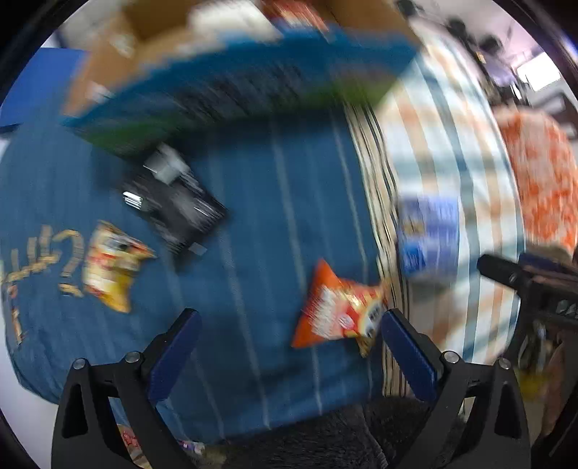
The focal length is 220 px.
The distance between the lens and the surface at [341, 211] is 181 millimeters.
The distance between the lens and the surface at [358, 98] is 156 millimeters.
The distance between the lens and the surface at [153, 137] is 151 millimeters.
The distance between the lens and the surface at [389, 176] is 181 millimeters.
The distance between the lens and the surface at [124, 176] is 167 millimeters.
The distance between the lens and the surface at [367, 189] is 182 millimeters.
